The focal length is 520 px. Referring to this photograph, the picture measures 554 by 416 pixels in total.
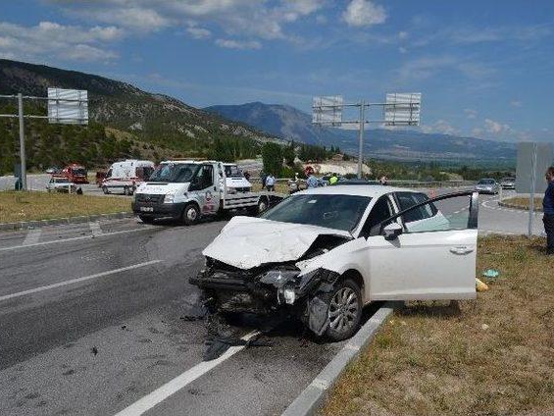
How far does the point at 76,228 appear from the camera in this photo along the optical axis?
15366 mm

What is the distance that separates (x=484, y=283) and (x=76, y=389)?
6046mm

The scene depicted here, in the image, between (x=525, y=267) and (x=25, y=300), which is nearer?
(x=25, y=300)

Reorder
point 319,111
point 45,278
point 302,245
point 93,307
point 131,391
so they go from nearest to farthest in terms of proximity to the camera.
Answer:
point 131,391
point 302,245
point 93,307
point 45,278
point 319,111

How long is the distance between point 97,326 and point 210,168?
11229mm

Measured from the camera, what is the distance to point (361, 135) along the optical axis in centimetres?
3023

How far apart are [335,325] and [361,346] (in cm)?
56

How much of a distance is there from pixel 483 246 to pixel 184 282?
6.92 m

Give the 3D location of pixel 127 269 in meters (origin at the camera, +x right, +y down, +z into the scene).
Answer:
(-2.64, 1.09, 9.19)

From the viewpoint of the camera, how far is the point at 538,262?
31.8 ft

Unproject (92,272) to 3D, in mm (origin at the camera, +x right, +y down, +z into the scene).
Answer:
(-3174, 1105, 8930)

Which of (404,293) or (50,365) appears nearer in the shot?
(50,365)

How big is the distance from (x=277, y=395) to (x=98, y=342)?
2.22 m

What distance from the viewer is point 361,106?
3005 centimetres

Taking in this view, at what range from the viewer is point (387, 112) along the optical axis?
30723 millimetres

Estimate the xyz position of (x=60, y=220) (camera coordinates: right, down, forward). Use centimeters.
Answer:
(-681, 38, 1628)

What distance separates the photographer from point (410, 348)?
5.04 meters

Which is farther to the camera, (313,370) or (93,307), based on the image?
(93,307)

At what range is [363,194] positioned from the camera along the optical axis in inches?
260

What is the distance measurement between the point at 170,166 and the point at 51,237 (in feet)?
15.8

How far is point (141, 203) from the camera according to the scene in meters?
16.1

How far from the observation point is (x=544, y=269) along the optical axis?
357 inches

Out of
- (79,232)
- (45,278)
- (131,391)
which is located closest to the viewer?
(131,391)
